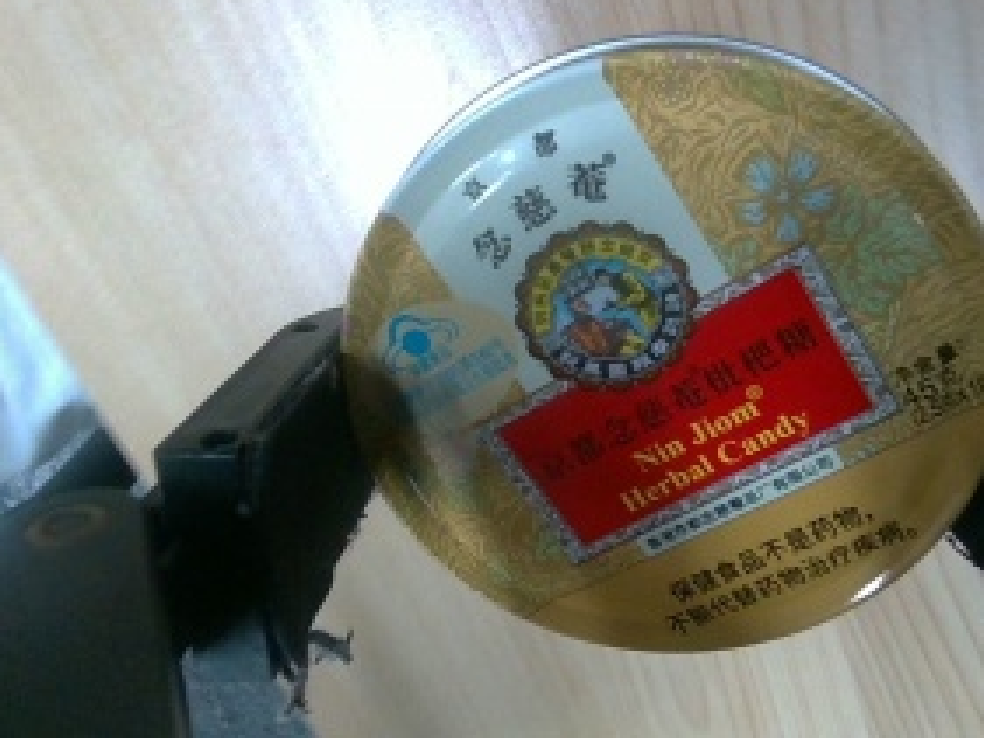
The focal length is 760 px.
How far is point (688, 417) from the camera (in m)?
0.080
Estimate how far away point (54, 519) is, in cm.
6.4
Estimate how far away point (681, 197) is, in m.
0.073
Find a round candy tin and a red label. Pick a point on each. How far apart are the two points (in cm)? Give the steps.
Round candy tin: at (681, 344), depth ≈ 7.7 cm
Red label: at (621, 449), depth ≈ 8.1 cm
Gap across the image ≈ 1.3 cm
Depth gap = 8.1 − 7.7 = 0.4 cm
Straight-line distance = √(gap across the image² + depth gap²) = √(1.3² + 0.4²) = 1.4 cm
